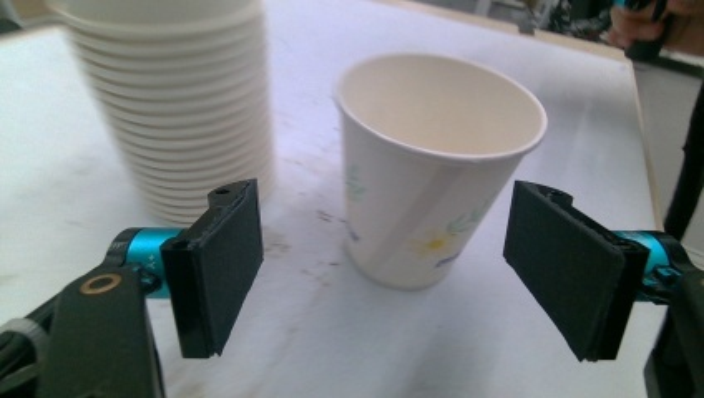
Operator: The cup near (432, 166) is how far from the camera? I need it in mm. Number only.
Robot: 105
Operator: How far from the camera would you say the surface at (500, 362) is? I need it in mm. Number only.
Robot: 140
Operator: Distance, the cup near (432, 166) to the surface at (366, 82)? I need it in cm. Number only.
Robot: 5.5
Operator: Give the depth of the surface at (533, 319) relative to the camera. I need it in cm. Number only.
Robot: 15.5
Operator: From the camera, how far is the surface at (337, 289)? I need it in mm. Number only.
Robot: 158
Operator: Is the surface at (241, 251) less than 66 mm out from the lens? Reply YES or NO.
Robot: NO
